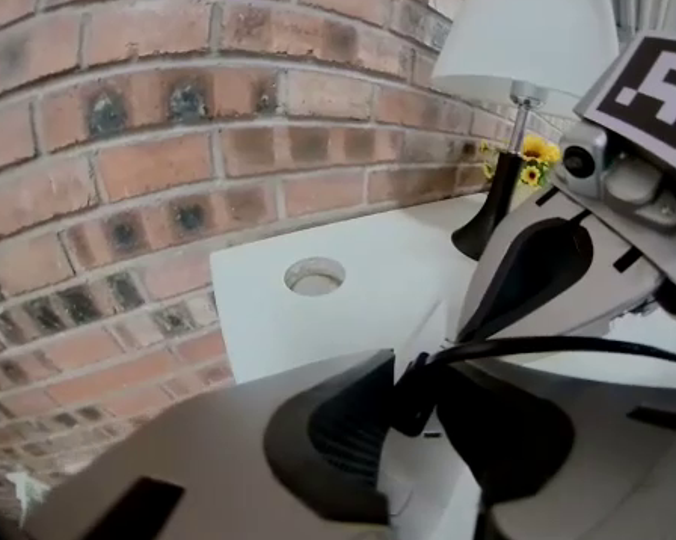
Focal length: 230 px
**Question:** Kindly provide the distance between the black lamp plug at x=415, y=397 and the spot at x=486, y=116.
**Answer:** Around 52.5 centimetres, point to point.

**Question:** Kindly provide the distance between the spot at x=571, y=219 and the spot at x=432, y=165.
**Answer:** Around 32.4 centimetres, point to point.

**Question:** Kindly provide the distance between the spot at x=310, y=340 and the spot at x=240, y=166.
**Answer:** Around 18.2 centimetres, point to point.

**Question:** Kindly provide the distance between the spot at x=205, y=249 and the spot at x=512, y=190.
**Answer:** Around 36.2 centimetres, point to point.

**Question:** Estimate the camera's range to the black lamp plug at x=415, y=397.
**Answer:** 9.4 centimetres.

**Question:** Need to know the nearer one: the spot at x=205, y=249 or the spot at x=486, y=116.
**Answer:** Pretty sure it's the spot at x=205, y=249.

